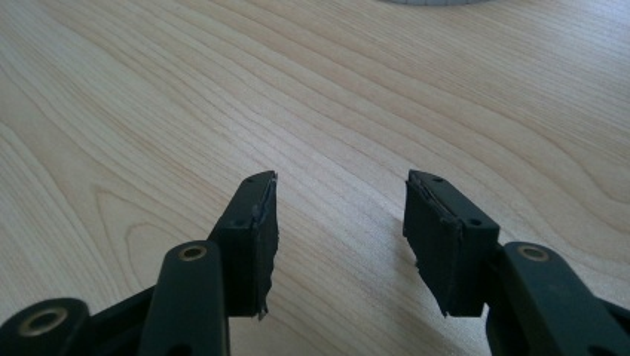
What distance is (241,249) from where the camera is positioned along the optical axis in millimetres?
71

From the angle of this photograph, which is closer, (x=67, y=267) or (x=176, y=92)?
(x=67, y=267)

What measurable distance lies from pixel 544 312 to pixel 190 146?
0.145m

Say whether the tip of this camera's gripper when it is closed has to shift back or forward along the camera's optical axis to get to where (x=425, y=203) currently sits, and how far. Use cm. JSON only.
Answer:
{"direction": "back", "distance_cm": 2.9}

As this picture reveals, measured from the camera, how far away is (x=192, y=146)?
154 mm

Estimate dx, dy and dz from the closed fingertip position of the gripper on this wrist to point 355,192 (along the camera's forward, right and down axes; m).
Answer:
(0.021, 0.008, -0.001)

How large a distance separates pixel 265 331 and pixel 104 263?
0.249 feet

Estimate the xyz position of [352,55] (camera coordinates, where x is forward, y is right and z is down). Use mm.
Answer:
(163, 19, -62)

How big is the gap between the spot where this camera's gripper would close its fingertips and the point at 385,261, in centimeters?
3.1

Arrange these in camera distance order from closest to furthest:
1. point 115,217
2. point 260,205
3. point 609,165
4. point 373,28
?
point 260,205, point 609,165, point 115,217, point 373,28

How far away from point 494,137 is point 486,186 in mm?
23

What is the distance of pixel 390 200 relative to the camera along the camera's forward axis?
12.9cm

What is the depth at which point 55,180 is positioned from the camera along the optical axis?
0.158m

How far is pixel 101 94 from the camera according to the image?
0.178 meters

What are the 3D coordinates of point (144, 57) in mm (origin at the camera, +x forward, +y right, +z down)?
(185, -98, -70)

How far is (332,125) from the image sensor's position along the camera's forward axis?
148 millimetres

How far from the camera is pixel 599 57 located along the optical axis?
0.467ft

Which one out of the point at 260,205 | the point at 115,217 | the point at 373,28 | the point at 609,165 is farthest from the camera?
the point at 373,28

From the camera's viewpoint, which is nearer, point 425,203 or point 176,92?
point 425,203

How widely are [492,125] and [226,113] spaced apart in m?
0.121

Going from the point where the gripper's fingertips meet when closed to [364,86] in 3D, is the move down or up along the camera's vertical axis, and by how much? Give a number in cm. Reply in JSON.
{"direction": "up", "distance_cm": 5.0}

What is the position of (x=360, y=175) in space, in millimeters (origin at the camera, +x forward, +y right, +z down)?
(136, 19, -1)

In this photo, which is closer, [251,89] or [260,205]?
[260,205]

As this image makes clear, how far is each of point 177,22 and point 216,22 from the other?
0.025 meters

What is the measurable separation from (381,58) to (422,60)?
0.020m

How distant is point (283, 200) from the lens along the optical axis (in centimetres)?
13.6

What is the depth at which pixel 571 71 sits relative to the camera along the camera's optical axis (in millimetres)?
141
